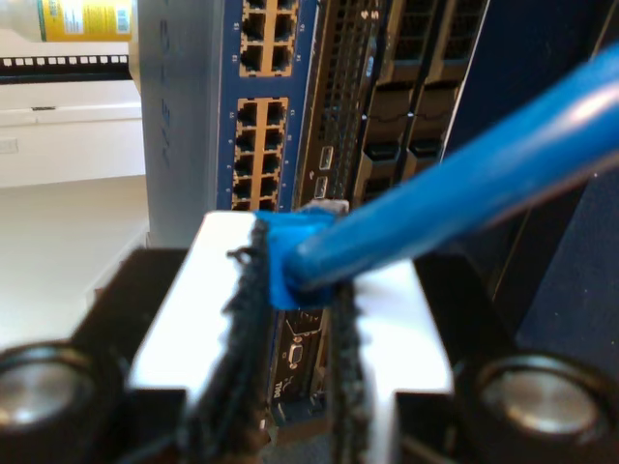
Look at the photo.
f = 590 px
Estimate how far from the lens point 342,126 is. Reply in plain English.
The camera is separated from point 342,126 by 30.4 cm.
Locate any switch ports with one point.
260,155
